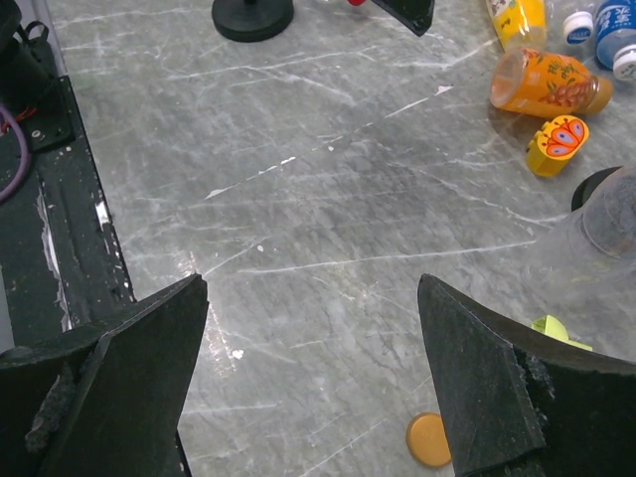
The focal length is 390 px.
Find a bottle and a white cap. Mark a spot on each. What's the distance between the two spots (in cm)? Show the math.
Bottle: pixel (538, 83), depth ≈ 39.4 cm
White cap: pixel (579, 24), depth ≈ 45.0 cm
Gap in the image plane ≈ 12.1 cm
Depth gap = 45.0 − 39.4 = 5.6 cm
Distance = √(gap in the image plane² + depth gap²) = √(12.1² + 5.6²) = 13.3 cm
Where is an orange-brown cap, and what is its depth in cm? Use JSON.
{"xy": [427, 442], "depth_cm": 31.7}
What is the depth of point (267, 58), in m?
0.52
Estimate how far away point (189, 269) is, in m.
0.40
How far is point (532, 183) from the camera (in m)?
0.42
